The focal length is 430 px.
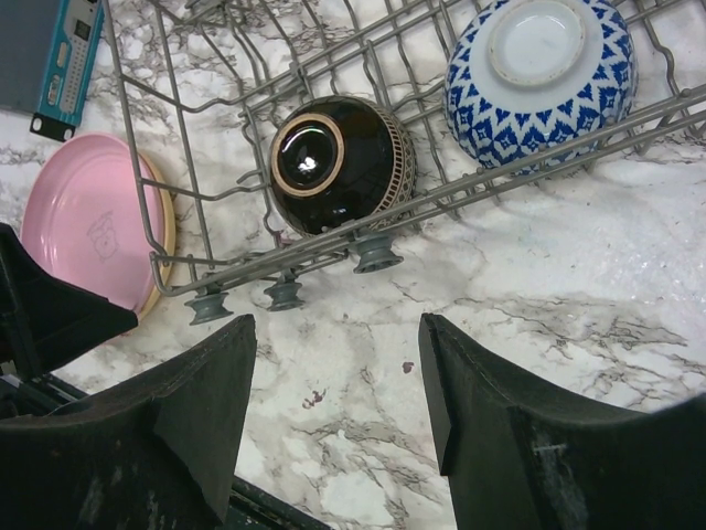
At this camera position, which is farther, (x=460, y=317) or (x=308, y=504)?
(x=308, y=504)

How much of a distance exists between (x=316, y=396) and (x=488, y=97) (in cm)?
24.7

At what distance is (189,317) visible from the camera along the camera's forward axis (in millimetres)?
398

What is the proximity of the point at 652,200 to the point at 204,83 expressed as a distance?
377mm

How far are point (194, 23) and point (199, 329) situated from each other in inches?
11.48

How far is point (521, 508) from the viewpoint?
0.219 ft

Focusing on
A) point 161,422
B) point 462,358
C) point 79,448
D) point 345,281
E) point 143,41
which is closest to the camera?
point 79,448

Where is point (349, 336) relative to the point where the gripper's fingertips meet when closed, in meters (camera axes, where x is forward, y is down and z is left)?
(0.186, 0.033, 0.000)

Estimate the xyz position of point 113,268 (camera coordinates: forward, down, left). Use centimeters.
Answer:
(41.9, 0.1, 23.8)

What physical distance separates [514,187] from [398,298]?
4.62 inches

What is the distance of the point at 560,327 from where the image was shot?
0.28 m

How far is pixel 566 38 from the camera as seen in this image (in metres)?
0.23

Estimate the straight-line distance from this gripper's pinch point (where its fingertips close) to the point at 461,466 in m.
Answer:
0.06

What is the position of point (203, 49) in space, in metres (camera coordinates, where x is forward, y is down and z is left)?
(0.406, -0.207, 0.145)

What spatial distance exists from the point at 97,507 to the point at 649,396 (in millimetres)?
292

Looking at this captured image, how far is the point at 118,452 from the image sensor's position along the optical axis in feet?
0.22

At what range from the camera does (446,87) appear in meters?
0.28

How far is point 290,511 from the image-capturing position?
0.35m

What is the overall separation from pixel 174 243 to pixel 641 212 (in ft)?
1.19

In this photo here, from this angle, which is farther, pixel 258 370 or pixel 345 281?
pixel 258 370

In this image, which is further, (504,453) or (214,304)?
(214,304)

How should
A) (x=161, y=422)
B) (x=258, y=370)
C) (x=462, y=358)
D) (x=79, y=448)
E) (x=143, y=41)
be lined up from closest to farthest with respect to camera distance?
(x=79, y=448) < (x=161, y=422) < (x=462, y=358) < (x=258, y=370) < (x=143, y=41)

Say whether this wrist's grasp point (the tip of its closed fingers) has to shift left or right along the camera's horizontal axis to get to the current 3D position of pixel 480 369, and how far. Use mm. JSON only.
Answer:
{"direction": "right", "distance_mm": 33}

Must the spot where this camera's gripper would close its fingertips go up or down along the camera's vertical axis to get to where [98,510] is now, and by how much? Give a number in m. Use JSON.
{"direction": "down", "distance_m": 0.017}

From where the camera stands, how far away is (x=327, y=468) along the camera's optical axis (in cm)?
33.7

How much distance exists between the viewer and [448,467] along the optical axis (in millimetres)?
118

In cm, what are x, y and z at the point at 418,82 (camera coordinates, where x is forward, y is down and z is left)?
(32.2, -13.9, -4.7)
